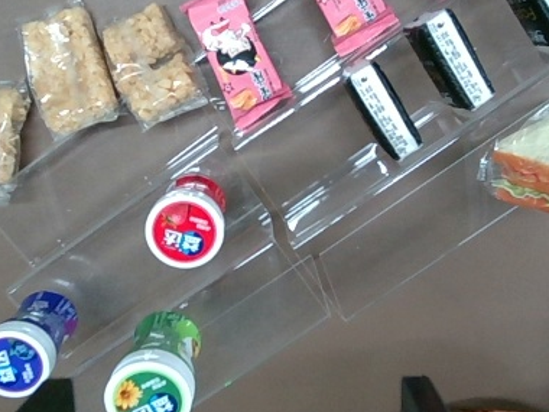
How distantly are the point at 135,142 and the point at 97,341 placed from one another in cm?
21.5

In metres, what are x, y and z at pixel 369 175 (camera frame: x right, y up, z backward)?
(0.093, 0.030, -0.547)

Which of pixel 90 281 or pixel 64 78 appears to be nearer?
pixel 64 78

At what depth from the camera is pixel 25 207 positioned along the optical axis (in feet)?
1.82

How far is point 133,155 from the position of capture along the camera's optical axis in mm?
545

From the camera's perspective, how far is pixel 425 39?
0.40 m

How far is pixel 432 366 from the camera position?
0.61m

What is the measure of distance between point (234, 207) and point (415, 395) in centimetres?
44.3

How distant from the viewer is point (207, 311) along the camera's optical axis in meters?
0.59

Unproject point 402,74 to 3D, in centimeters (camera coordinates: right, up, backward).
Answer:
(12.2, 12.6, -52.9)

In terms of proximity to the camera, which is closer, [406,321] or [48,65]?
[48,65]

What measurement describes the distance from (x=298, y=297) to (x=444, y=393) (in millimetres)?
200

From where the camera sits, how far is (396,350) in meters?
0.60

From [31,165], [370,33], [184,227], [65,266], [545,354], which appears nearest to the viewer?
[184,227]

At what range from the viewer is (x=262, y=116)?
0.49m

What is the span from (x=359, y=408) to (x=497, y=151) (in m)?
0.36

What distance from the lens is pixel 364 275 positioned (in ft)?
1.91

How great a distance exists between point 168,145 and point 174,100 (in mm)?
73

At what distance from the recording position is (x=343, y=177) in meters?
0.56

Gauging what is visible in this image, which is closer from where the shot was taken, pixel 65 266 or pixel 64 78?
pixel 64 78

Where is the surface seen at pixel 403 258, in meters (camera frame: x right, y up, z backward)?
(0.134, -0.054, -0.579)

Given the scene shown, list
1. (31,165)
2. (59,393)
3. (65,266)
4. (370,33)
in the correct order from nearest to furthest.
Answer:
(59,393)
(370,33)
(31,165)
(65,266)

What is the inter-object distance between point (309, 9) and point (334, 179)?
0.546 ft
